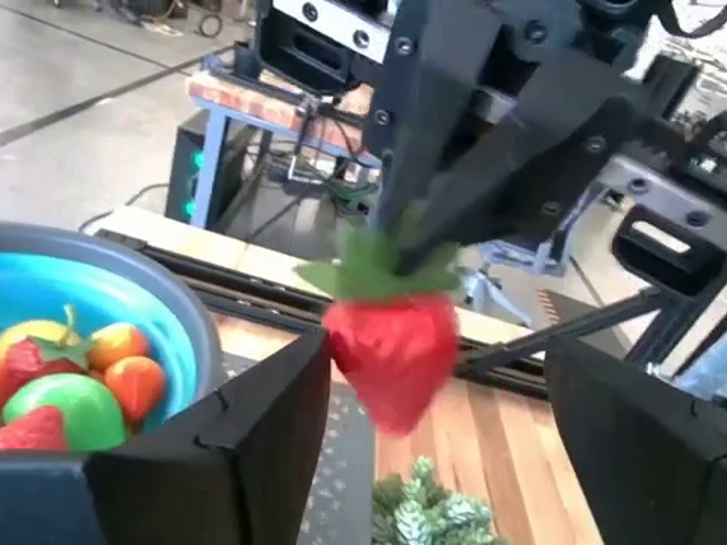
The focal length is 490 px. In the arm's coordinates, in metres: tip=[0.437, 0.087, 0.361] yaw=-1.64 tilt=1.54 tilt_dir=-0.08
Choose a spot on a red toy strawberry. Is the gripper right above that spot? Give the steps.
Red toy strawberry: at (390, 356)
Where the gripper would land: (442, 362)
Gap right in the image ≈ -0.013 m
Gap up in the image ≈ -0.005 m
Image right, in the arm's axes = (cos(yaw), sin(yaw)) = (cos(-1.64), sin(-1.64)) = (-0.069, -0.998)
Image up, in the arm's axes = (-sin(yaw), cos(yaw)) = (0.998, -0.069)
Move = gap right × image right + gap up × image up = -0.013 × (-0.069, -0.998) + (-0.005) × (0.998, -0.069) = (-0.004, 0.013) m
New position = tip + move = (0.437, 0.087) + (-0.004, 0.013) = (0.433, 0.100) m
Distance to move = √((-0.004)² + 0.013²) = 0.014 m
Lined up (within 0.02 m)? 0.014 < 0.02, so yes
